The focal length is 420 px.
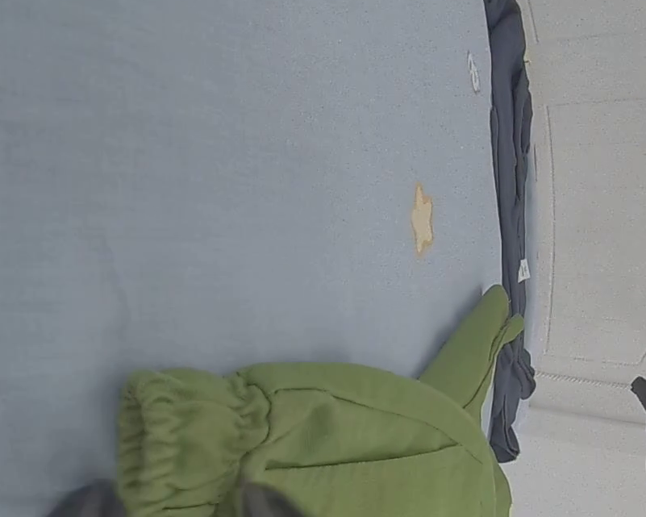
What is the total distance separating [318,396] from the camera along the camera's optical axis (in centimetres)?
12.8

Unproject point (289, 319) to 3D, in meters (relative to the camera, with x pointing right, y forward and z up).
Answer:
(-0.009, 0.125, -0.018)

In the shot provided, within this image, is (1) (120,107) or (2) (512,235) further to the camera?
(2) (512,235)

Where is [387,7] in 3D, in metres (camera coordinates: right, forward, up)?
(0.039, 0.202, 0.125)

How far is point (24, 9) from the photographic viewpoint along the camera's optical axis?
0.054 metres

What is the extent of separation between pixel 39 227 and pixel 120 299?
0.022 meters

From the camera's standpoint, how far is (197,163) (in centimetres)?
9.1

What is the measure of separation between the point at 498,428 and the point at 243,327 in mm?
565

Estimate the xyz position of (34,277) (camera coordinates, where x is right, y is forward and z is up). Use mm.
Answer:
(-48, 58, -3)

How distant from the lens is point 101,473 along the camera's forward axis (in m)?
0.071

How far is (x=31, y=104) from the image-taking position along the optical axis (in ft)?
0.186

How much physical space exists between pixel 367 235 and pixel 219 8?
101 millimetres

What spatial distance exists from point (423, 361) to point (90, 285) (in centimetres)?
21.3

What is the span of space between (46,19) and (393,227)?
161 millimetres

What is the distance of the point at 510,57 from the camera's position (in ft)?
1.716

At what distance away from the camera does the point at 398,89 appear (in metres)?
0.205

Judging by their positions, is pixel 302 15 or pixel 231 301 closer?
pixel 231 301

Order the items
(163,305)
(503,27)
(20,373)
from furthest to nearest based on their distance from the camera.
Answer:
(503,27) > (163,305) > (20,373)

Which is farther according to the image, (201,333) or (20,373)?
(201,333)

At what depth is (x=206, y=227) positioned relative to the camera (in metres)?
0.094

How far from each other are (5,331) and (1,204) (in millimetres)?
22

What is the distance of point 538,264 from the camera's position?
0.875 meters

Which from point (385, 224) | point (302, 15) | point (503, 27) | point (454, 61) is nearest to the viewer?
point (302, 15)
